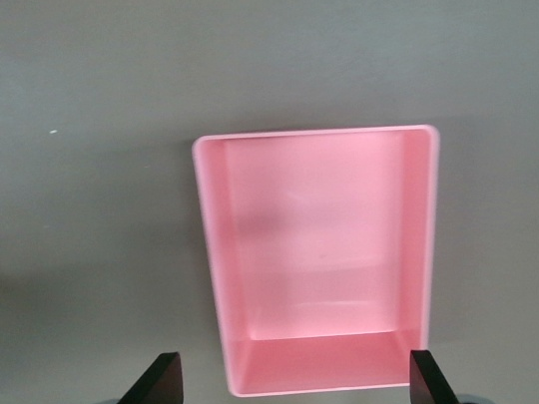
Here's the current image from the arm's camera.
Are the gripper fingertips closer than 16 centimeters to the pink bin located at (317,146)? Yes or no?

no

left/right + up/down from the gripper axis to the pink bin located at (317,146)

right: 0.9 centimeters, up: 11.0 centimeters

